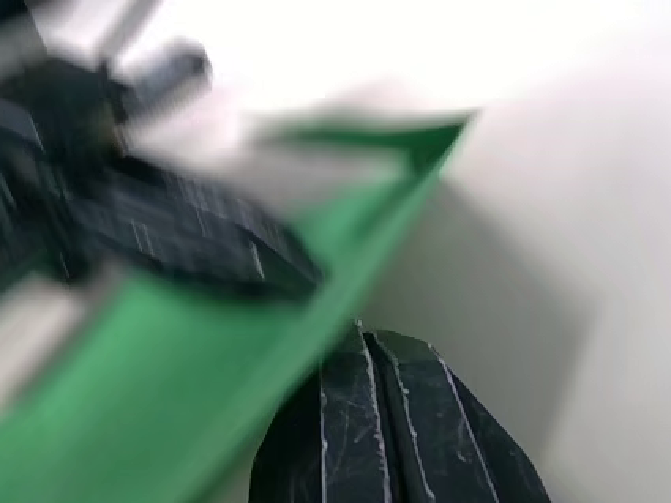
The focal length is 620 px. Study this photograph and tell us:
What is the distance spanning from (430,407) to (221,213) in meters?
0.098

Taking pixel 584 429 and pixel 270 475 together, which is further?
pixel 584 429

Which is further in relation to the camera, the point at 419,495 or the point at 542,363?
the point at 542,363

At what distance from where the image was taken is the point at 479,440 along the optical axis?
65 millimetres

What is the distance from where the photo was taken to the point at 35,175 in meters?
0.157

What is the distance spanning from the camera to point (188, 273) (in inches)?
5.95

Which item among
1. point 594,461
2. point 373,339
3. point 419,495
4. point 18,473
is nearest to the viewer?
point 419,495

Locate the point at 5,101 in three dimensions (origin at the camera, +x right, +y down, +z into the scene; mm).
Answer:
(-82, -37, 153)

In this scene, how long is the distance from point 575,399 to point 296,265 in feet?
0.220

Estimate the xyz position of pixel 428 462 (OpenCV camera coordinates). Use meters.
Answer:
(0.009, 0.021, 0.062)

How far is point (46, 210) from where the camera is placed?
0.533ft

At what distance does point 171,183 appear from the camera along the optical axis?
0.529 ft

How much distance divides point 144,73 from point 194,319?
0.078 m

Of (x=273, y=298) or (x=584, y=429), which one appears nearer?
(x=584, y=429)

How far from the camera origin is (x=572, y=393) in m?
0.116

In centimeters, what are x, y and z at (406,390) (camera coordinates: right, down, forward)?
(0.8, 1.6, 7.1)

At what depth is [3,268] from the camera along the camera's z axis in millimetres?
159

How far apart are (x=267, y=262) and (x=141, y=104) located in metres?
0.068

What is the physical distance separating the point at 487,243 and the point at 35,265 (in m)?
0.117

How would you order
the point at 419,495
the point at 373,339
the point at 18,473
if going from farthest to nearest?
the point at 18,473, the point at 373,339, the point at 419,495

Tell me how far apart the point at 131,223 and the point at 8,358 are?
0.061 meters

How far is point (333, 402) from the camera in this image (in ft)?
0.229

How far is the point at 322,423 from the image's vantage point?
67 millimetres
